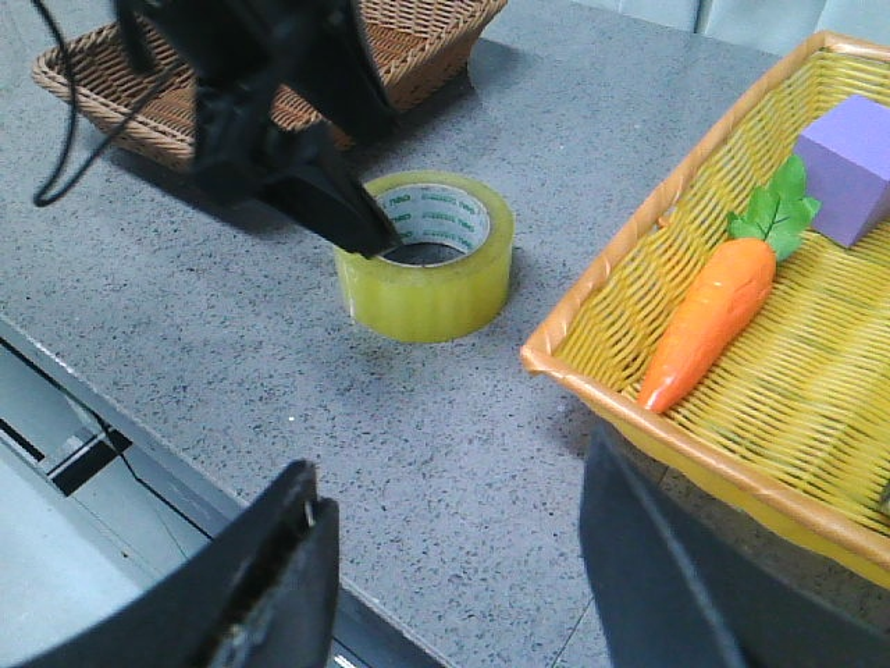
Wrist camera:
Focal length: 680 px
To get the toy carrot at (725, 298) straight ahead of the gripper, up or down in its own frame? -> down
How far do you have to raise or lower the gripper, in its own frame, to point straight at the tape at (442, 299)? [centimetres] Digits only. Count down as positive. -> 6
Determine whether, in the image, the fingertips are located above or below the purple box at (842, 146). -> below
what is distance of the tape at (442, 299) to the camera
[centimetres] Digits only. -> 39
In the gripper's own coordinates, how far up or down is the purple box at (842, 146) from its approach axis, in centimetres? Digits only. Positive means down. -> -2
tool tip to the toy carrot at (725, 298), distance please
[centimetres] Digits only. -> 30
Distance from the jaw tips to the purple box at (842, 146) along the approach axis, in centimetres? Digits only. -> 33
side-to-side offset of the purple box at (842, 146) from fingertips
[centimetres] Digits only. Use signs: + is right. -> 24
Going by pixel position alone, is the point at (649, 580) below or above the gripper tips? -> below
